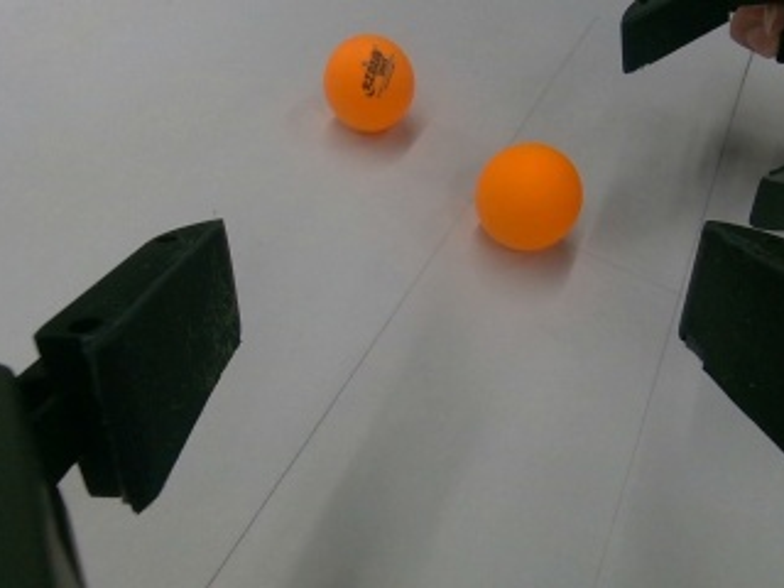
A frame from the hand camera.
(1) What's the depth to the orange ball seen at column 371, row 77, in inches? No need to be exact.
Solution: roughly 9in
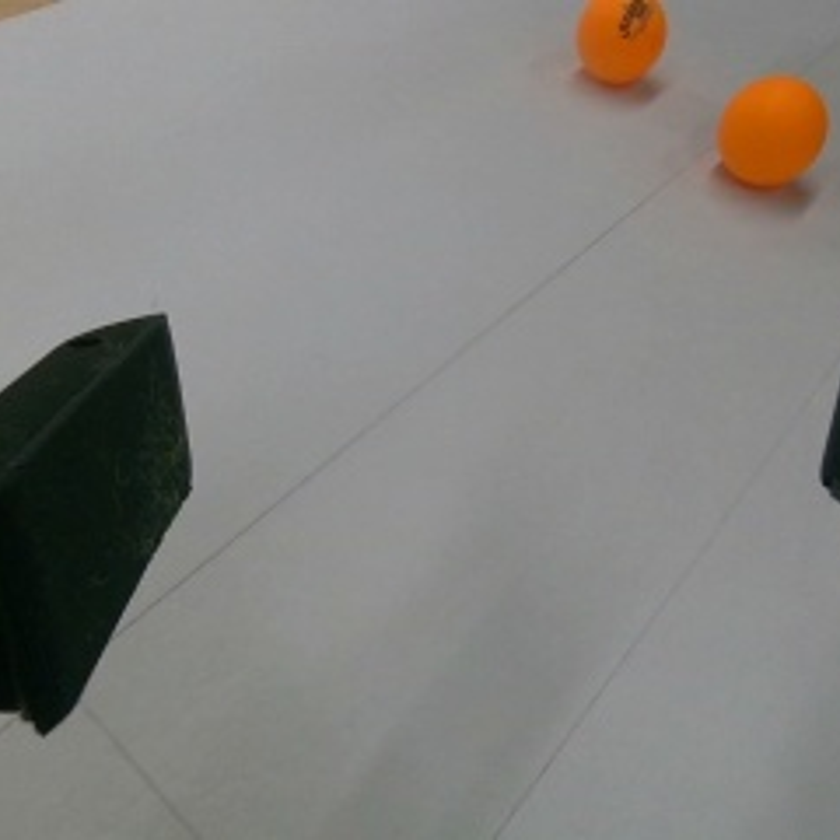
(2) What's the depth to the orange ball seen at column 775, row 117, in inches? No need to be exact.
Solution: roughly 11in
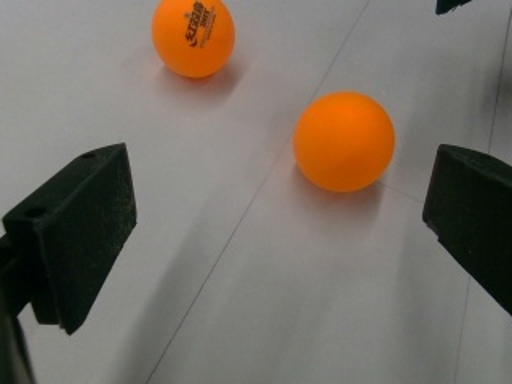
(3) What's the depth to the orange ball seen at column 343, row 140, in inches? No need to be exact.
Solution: roughly 5in
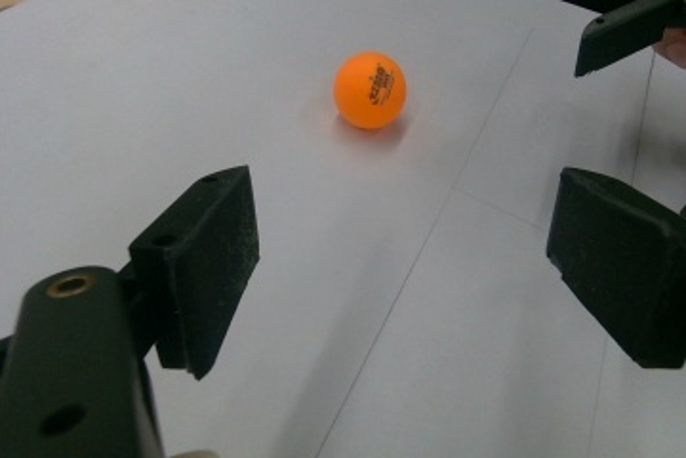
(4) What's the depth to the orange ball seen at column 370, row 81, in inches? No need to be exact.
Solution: roughly 8in
